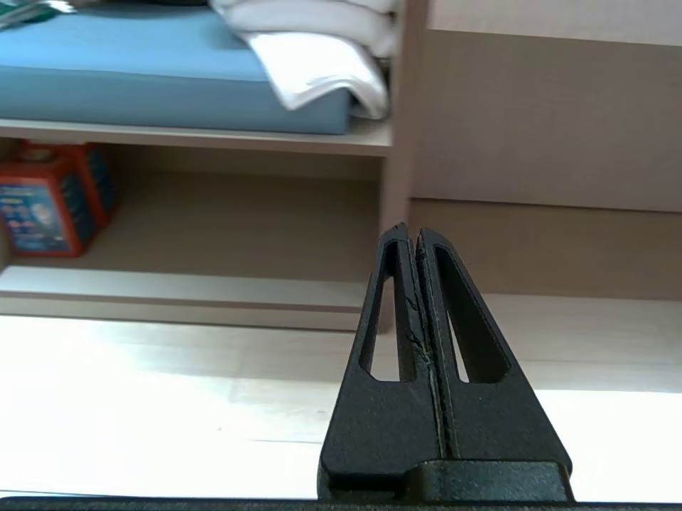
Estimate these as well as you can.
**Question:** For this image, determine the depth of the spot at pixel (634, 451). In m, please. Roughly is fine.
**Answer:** It's about 0.75m away.

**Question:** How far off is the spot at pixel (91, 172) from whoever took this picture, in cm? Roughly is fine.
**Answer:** Close to 106cm.

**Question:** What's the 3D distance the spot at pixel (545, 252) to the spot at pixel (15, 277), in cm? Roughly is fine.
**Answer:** About 121cm, straight-line.

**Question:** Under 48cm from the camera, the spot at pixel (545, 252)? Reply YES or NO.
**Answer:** NO

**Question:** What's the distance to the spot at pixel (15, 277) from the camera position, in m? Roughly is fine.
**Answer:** It's roughly 0.99m from the lens.

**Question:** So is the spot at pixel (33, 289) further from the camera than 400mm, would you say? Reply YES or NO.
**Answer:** YES

